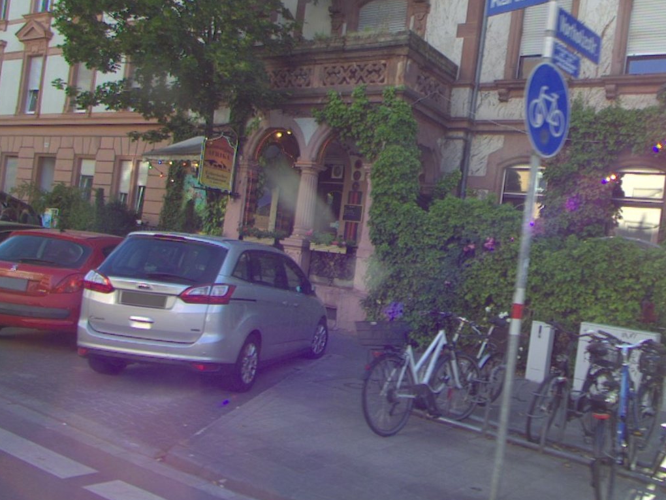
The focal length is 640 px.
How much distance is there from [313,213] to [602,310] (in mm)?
6692

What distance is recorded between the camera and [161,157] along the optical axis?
56.6 feet

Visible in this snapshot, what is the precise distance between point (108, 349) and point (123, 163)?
53.2 ft

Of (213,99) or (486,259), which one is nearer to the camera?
(486,259)

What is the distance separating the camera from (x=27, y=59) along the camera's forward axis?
26.3m

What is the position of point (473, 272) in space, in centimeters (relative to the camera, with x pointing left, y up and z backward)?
(-237, -35, -1067)

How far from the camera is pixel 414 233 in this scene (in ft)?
37.5

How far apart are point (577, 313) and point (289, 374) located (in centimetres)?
451

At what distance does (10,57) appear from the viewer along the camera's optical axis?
27.1 meters

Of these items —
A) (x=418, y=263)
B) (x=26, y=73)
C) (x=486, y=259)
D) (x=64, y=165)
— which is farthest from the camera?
(x=26, y=73)

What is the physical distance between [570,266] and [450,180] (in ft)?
14.9

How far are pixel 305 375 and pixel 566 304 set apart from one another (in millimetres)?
4234

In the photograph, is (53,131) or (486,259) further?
(53,131)

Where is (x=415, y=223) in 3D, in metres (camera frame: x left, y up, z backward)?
(-1.48, 0.46, -11.39)

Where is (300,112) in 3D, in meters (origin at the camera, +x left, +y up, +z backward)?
(0.64, 2.79, -14.17)

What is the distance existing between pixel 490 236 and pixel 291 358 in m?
3.85

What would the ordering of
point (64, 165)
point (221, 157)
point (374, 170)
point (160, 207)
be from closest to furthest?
point (374, 170)
point (221, 157)
point (160, 207)
point (64, 165)

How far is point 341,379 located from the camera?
8.33 meters

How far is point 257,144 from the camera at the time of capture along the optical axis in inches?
594

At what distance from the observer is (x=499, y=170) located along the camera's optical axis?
13.3 meters

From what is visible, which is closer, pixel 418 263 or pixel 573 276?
pixel 573 276

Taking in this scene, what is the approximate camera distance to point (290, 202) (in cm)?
1649

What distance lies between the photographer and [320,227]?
1695 cm
